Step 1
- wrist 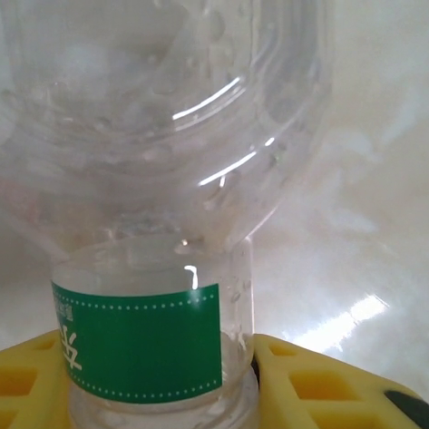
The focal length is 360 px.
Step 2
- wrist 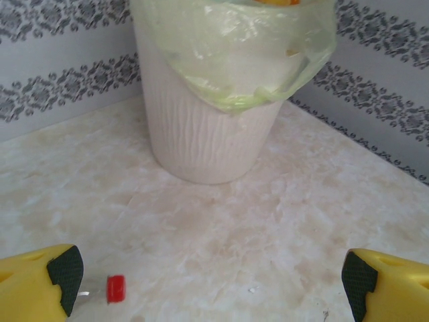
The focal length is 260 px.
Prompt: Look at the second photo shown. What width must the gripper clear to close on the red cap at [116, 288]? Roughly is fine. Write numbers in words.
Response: Twenty-one millimetres

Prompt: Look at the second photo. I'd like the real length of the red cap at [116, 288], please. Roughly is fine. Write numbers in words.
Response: Thirty millimetres

